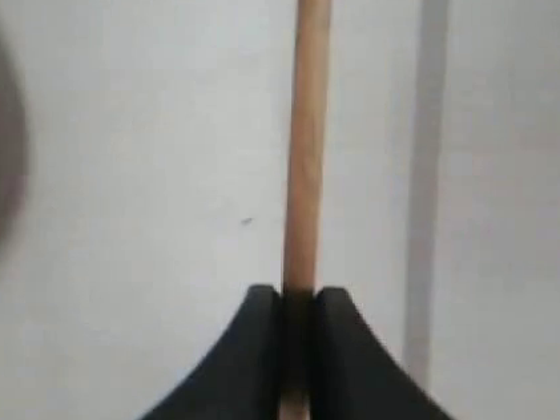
depth to point [244, 57]: 165 mm
depth to point [468, 48]: 153 mm
depth to point [483, 298]: 175 mm
depth to point [197, 180]: 181 mm
depth to point [365, 242]: 177 mm
